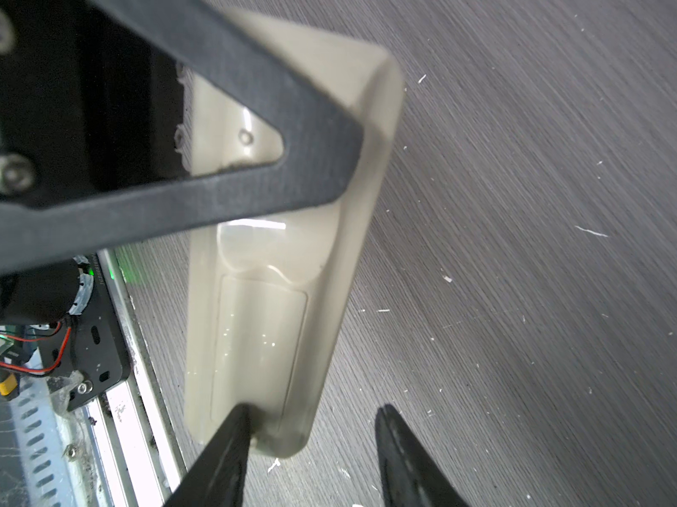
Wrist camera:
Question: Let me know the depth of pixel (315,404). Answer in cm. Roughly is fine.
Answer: 9 cm.

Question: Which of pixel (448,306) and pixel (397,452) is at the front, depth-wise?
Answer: Pixel (397,452) is nearer.

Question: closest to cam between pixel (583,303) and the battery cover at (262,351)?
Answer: The battery cover at (262,351) is nearer the lens.

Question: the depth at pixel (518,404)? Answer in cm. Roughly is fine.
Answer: Pixel (518,404) sits about 22 cm away.

